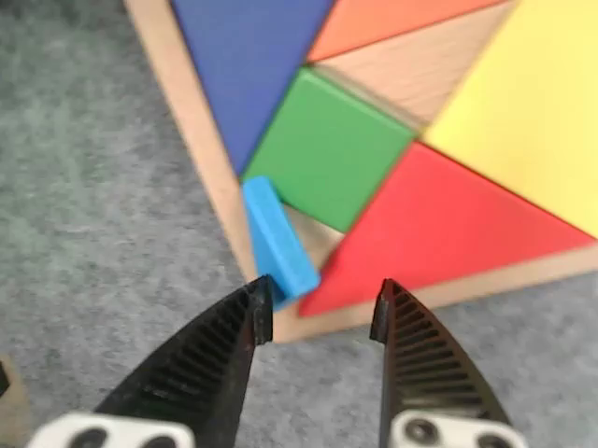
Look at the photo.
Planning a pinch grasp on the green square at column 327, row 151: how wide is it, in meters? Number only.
0.034
